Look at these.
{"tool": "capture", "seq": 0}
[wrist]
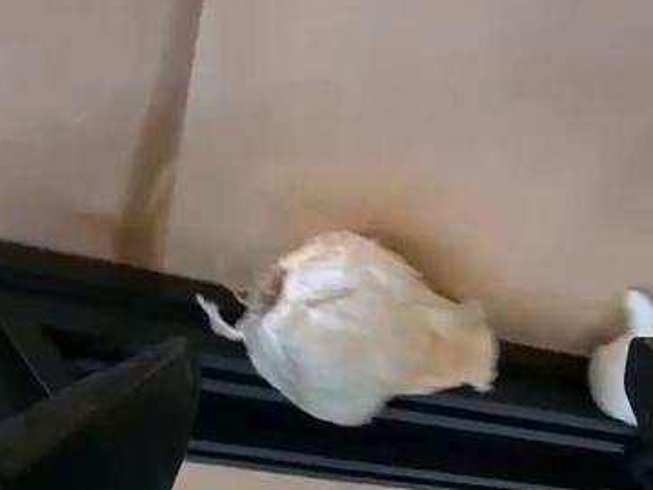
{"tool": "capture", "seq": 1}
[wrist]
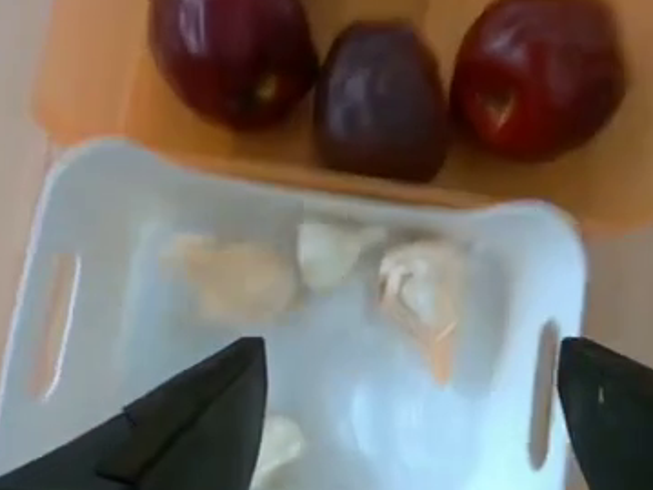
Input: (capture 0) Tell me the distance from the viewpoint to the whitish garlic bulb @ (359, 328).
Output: Approximately 4.9 in.
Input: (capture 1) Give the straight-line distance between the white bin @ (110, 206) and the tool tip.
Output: Approximately 6.7 in.
